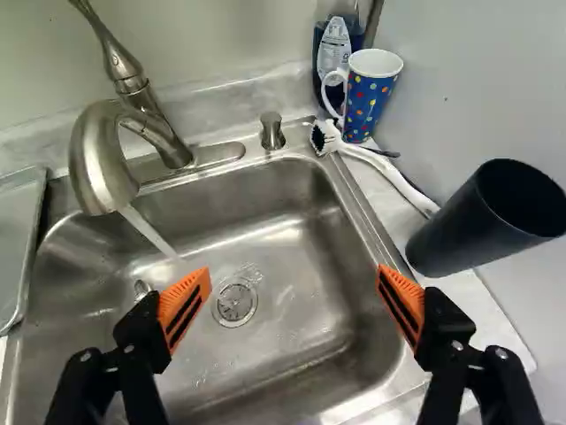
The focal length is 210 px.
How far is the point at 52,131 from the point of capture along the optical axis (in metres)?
0.371

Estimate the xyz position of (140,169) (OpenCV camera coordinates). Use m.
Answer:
(-0.307, -0.106, 0.425)

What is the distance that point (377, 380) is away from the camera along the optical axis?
27.3cm

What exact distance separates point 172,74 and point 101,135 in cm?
28.7

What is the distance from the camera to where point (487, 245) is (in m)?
0.207

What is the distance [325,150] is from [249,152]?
0.516 ft

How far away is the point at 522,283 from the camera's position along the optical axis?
26.2 cm

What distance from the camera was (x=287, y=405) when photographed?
0.317m

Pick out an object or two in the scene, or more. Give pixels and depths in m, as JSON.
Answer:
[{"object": "dark blue bottle", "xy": [355, 32], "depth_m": 0.354}, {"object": "black cup", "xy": [473, 225], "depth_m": 0.206}, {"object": "sink", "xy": [293, 355], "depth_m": 0.445}]

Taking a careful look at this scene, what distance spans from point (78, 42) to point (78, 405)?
0.481 metres

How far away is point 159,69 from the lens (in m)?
0.375

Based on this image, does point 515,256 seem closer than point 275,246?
Yes

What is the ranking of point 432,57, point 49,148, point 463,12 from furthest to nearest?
1. point 49,148
2. point 432,57
3. point 463,12

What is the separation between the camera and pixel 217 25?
352mm

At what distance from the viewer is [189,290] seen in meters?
0.148

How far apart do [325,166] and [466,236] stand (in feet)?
0.883

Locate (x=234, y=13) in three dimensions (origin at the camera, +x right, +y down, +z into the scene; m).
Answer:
(-0.096, -0.348, 0.346)
